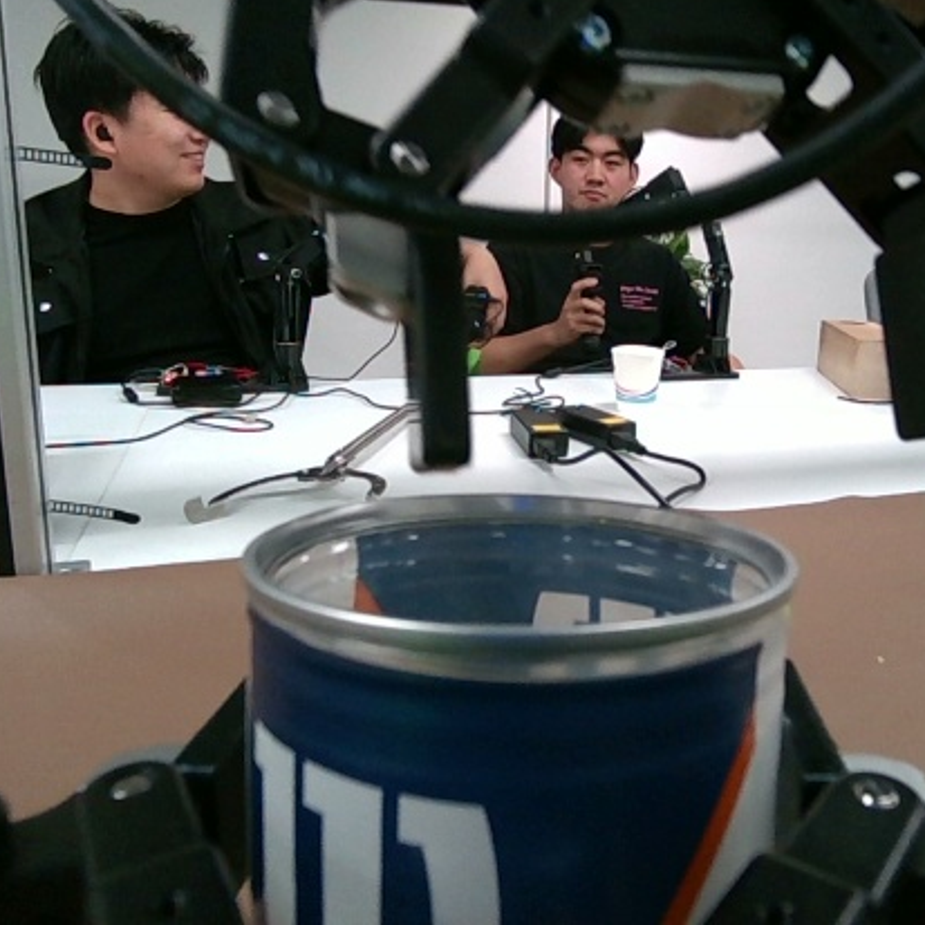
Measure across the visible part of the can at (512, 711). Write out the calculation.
Real size ~ 6.4 cm
Opposite edges: (251, 711), (780, 711)
Size in the image = 780 - 251 = 529 px
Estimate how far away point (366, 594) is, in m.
0.13
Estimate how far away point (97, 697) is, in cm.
43.1
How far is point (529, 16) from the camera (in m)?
0.15
